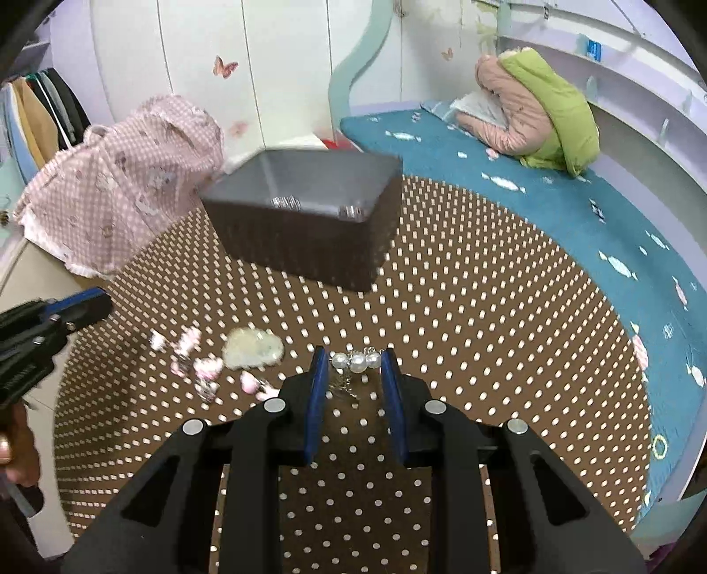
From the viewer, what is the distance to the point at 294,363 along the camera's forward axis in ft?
0.56

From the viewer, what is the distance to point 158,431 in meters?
0.14

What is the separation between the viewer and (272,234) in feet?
0.61

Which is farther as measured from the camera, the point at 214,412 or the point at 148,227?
the point at 148,227

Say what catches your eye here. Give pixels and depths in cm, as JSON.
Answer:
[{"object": "blue bed", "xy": [552, 190], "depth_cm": 79.9}]

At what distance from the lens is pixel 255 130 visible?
3.864 feet

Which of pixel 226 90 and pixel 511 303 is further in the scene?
pixel 226 90

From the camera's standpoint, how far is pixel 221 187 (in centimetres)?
20.4

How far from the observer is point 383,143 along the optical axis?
1.03m

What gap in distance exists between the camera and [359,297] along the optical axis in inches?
7.89

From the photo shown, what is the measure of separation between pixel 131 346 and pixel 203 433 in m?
0.19

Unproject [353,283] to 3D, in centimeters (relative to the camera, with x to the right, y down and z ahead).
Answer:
(0.0, -0.3, 19.5)

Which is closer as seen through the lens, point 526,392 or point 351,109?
point 526,392

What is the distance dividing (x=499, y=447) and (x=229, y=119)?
1.50 metres

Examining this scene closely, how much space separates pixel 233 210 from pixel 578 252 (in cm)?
84.9

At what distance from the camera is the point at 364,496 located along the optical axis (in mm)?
115

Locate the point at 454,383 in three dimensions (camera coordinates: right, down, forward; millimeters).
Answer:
(62, 59, 153)

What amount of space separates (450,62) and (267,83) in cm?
107.1
